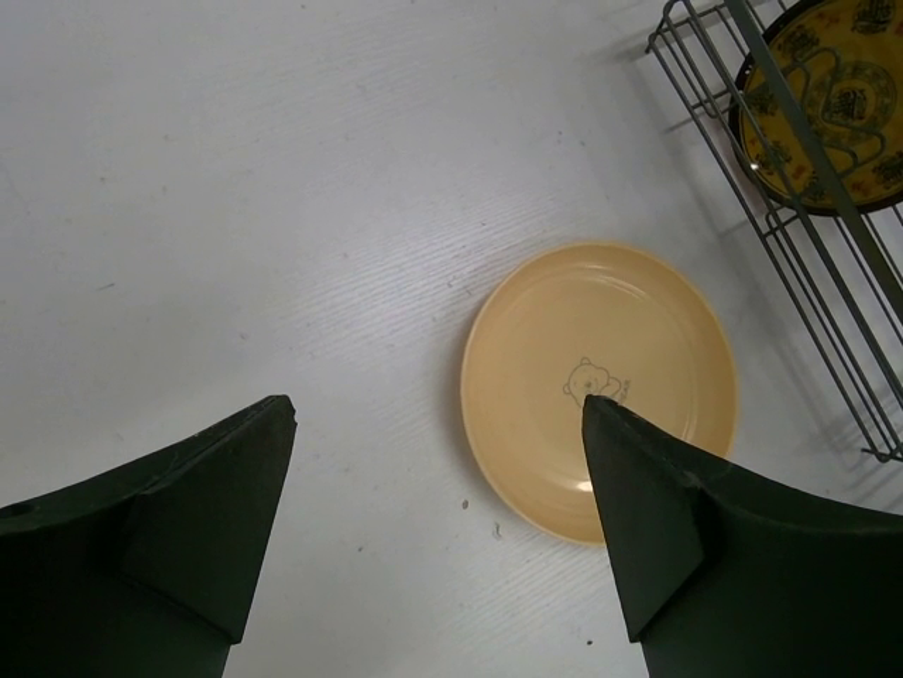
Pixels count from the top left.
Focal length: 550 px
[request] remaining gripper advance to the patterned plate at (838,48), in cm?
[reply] 30 cm
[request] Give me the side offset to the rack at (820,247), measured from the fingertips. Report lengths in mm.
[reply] right 274 mm
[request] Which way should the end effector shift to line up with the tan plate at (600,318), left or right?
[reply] right
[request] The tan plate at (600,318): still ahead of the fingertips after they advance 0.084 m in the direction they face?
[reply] yep
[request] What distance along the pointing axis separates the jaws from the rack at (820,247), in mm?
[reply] 225 mm
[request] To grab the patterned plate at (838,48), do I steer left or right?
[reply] right
